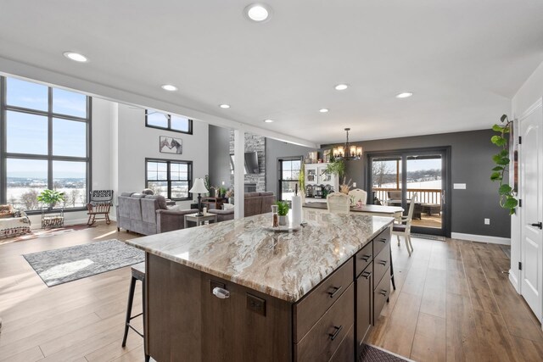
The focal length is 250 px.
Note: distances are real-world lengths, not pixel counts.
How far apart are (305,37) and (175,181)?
861 cm

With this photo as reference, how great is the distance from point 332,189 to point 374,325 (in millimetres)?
4673

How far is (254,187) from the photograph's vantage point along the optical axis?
8914 millimetres

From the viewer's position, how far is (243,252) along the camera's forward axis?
1496mm

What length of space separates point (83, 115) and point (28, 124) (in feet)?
4.32

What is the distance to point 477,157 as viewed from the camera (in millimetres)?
5367

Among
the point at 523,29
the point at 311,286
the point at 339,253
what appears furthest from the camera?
the point at 523,29

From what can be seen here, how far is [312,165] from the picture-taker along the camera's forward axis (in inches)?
273

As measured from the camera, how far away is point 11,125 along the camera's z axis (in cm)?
649

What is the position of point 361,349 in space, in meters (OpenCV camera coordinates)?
(0.67, 1.26, 1.88)

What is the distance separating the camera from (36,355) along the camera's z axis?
6.22ft

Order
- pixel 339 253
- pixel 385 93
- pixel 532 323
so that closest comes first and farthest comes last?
pixel 339 253 → pixel 532 323 → pixel 385 93

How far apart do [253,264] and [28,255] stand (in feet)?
16.5

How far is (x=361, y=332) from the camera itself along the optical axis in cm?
179

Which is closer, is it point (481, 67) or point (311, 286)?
point (311, 286)

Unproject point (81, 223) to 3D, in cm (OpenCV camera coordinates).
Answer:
(-556, 124, 739)

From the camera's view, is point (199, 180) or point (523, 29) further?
point (199, 180)

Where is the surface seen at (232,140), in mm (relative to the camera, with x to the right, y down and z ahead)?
(-1549, -1599, 9930)

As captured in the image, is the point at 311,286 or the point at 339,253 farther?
the point at 339,253

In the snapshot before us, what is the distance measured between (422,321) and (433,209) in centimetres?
443

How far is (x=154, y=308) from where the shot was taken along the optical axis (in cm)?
163

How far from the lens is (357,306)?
5.56ft

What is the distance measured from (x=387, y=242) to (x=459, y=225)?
13.9 ft
